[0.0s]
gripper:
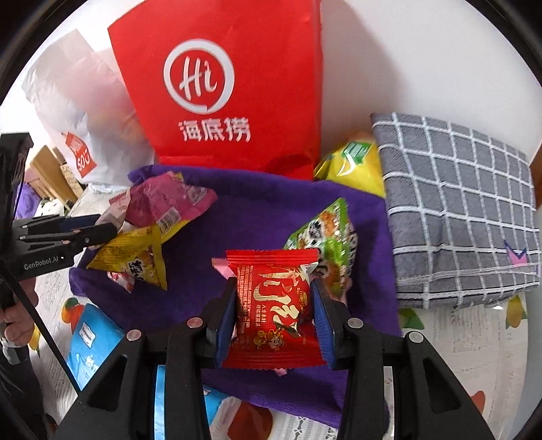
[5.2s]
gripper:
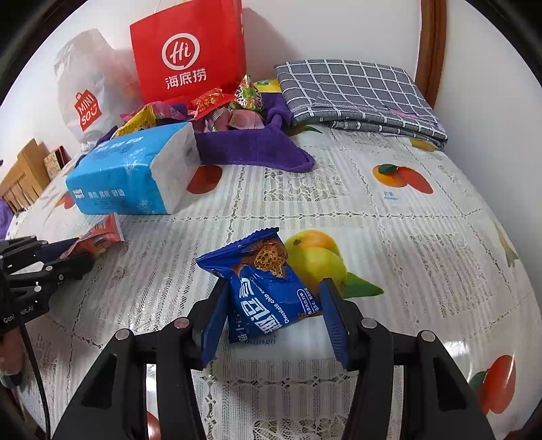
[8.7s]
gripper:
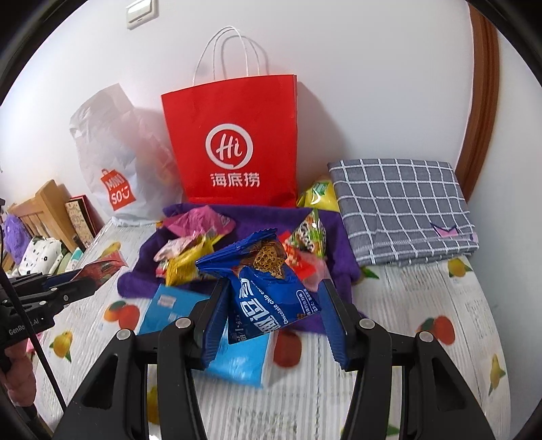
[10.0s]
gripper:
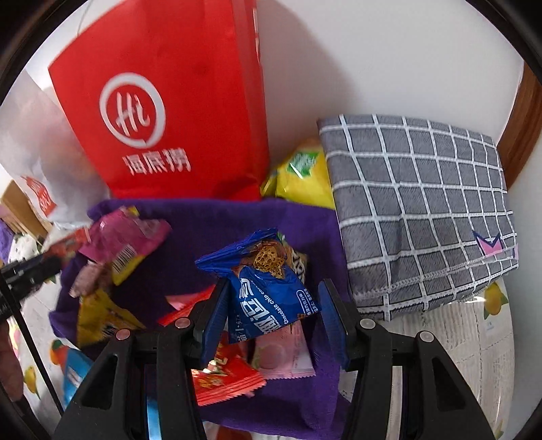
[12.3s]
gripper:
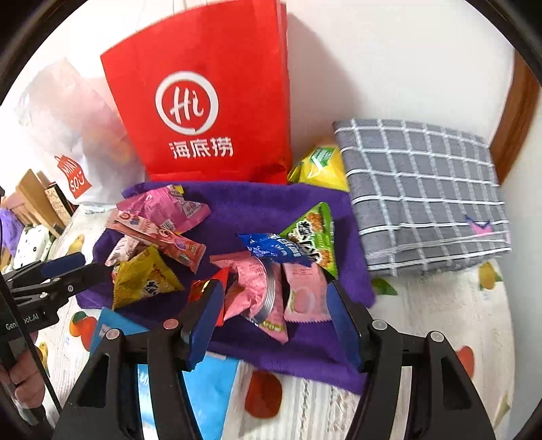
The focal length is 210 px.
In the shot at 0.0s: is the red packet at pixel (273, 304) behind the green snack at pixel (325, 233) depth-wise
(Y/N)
N.
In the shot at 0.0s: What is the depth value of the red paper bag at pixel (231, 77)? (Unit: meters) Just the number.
0.150
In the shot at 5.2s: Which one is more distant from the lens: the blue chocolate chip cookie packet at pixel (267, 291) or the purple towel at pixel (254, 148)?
purple towel
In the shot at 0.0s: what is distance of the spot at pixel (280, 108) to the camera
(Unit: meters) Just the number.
0.170
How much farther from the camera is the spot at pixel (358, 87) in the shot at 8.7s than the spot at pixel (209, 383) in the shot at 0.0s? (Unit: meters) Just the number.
0.218
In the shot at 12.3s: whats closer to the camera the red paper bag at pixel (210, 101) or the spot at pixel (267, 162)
red paper bag at pixel (210, 101)
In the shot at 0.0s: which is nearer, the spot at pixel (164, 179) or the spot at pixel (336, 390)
spot at pixel (336, 390)
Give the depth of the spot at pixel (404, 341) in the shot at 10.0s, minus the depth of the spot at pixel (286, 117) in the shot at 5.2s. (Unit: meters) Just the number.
-0.181
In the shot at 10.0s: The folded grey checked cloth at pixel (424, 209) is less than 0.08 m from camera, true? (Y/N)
N.
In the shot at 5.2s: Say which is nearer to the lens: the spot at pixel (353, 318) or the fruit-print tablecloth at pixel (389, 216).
spot at pixel (353, 318)
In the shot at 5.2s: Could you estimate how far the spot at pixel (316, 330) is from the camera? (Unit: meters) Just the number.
0.106
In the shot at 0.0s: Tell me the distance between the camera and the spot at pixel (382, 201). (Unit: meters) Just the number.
0.195
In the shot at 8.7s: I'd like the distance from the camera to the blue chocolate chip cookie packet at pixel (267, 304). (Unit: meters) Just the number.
0.099
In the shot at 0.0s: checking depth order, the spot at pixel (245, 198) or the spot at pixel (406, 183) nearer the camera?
spot at pixel (406, 183)
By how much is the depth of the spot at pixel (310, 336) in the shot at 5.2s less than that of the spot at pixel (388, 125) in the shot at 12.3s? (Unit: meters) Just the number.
0.153
